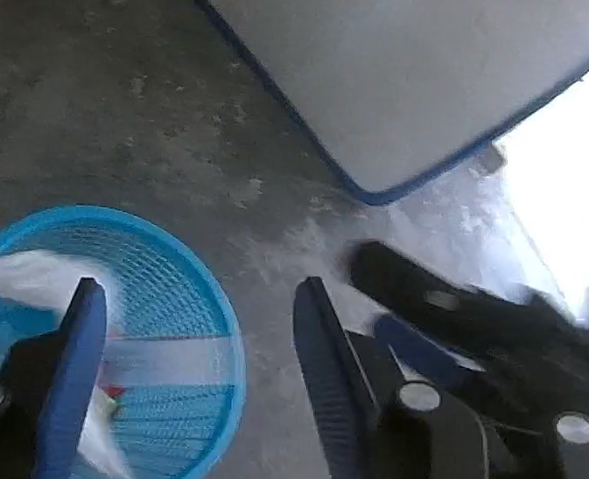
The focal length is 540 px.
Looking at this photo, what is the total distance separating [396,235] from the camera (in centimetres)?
103.6

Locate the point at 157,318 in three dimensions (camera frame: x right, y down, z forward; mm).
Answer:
(-122, 74, 477)

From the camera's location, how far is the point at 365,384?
0.303 ft

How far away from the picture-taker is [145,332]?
48.4cm

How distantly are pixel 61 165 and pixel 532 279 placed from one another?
49.40 inches

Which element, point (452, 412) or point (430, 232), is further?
point (430, 232)

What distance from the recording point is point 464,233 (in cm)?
122.3

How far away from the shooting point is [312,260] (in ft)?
2.831

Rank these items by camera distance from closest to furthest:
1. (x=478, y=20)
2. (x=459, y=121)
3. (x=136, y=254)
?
(x=136, y=254), (x=478, y=20), (x=459, y=121)

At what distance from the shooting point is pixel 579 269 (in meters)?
1.711

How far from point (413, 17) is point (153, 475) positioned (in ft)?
2.383

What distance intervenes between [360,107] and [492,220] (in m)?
0.621

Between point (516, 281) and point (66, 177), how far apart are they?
113.6 centimetres

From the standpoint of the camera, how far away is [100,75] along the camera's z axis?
716 mm

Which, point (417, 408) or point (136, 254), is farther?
point (136, 254)

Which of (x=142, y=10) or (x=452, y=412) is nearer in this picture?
(x=452, y=412)

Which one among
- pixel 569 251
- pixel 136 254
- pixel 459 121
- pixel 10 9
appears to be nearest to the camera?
pixel 136 254

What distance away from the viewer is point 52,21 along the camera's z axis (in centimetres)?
69.1

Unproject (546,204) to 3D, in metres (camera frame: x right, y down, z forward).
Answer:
(0.860, -0.090, 1.681)

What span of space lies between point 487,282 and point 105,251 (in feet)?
3.291

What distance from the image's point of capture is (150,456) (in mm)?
435

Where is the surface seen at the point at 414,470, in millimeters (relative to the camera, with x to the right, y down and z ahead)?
(19, 35, 75)

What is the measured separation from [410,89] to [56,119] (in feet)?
1.842
